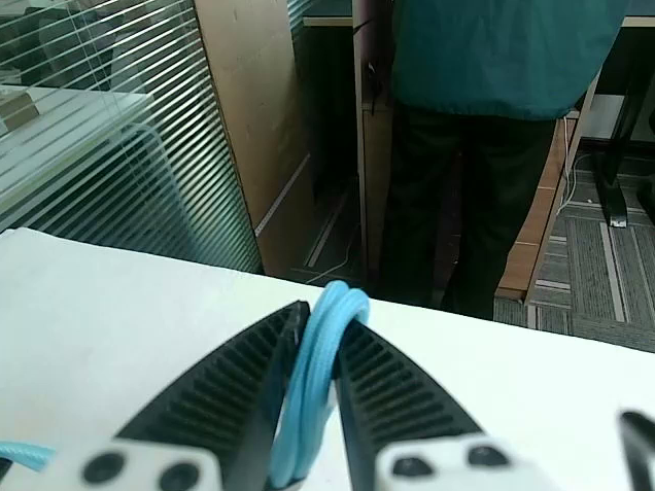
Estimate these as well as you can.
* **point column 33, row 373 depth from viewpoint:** 494 millimeters
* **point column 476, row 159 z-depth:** 1081 millimeters
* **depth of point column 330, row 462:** 395 millimeters
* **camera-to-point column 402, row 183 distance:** 1189 millimeters
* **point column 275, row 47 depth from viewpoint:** 1452 millimeters
